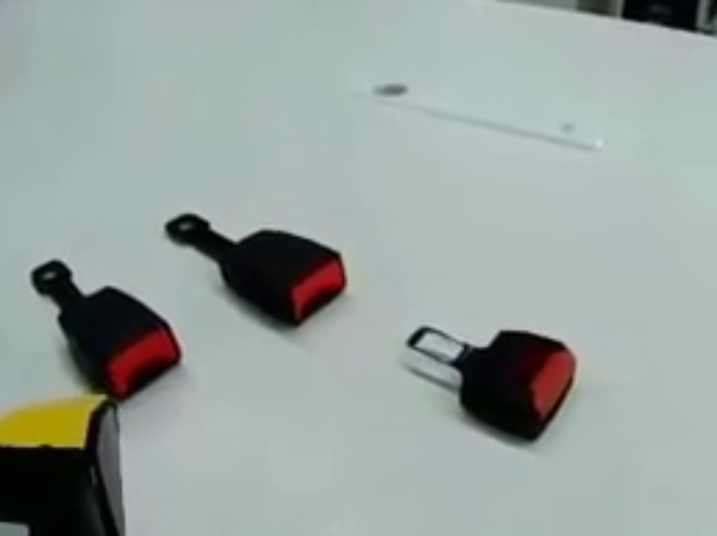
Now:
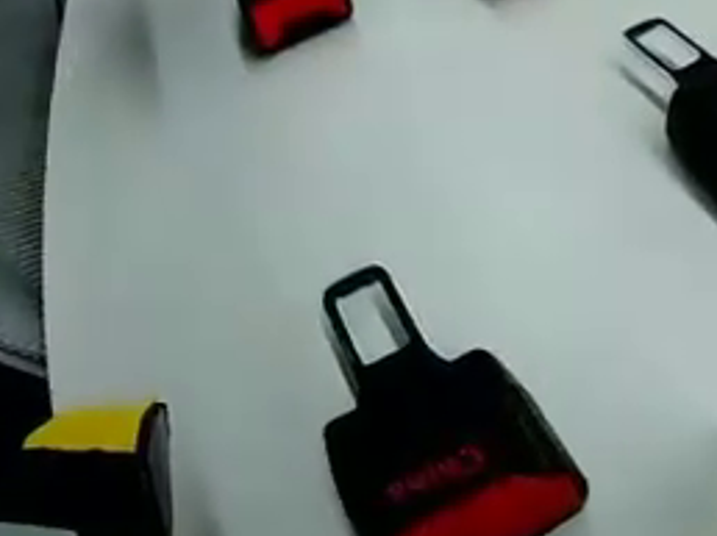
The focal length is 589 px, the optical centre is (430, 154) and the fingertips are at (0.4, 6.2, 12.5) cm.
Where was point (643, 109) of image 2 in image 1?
[436, 392]
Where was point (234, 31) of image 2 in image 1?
[76, 377]
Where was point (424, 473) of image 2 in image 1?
out of view
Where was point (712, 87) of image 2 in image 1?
[486, 366]
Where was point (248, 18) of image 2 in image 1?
[101, 372]
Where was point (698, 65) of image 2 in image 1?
[466, 354]
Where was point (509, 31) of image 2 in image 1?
[311, 355]
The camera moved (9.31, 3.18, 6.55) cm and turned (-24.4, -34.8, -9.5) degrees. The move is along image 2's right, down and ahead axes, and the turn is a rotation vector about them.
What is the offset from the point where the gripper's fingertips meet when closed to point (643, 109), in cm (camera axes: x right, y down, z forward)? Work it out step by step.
Same point in image 1: (436, 392)
Lens distortion: too large to triangulate
Estimated depth ≈ 20.6 cm
Right of the camera ≈ 7.8 cm
Down from the camera ≈ -1.7 cm
From the fingertips = (right, down, depth) - fingertips = (7.8, -1.7, 20.6) - (0.4, 6.2, 12.5) = (7.4, -7.9, 8.1) cm
Would the fingertips close on that exact spot? no
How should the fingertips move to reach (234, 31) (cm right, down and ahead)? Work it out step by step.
Same point in image 1: (76, 377)
Lens distortion: too large to triangulate
Estimated depth ≈ 30.5 cm
Right of the camera ≈ -10.7 cm
Down from the camera ≈ -6.7 cm
From the fingertips = (right, down, depth) - fingertips = (-10.7, -6.7, 30.5) - (0.4, 6.2, 12.5) = (-11.1, -12.9, 18.0) cm
Would the fingertips close on that exact spot? no
